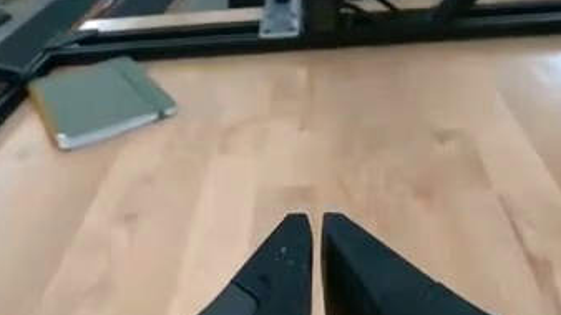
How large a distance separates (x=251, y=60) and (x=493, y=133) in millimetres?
312

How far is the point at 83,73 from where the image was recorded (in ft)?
2.162

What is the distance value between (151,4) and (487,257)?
3473mm

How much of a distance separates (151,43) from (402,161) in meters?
0.397

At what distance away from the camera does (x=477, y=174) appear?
44.3 cm

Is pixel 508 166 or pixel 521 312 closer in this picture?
pixel 521 312

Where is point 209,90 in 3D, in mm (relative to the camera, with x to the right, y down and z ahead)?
(-82, -77, 618)

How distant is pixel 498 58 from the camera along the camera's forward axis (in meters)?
0.617

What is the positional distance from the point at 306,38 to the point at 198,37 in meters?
0.147

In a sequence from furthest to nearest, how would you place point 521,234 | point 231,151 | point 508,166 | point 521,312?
point 231,151 → point 508,166 → point 521,234 → point 521,312

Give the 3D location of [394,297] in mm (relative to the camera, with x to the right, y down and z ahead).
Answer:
(15, 18, 71)

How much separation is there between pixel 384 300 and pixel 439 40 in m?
0.652

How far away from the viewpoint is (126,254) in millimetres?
399

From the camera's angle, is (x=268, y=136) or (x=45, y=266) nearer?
(x=45, y=266)

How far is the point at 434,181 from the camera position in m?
0.440

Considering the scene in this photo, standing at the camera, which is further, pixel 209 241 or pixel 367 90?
pixel 367 90

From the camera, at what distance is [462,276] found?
0.355m

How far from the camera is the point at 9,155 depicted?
1.753 ft

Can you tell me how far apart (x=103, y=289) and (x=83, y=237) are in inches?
2.53

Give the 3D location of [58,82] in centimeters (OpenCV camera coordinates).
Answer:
(-27.1, -9.2, 64.5)

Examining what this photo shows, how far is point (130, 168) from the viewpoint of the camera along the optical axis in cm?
49.6

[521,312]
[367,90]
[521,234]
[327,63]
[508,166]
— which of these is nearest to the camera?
[521,312]

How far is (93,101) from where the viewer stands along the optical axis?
59.7 cm
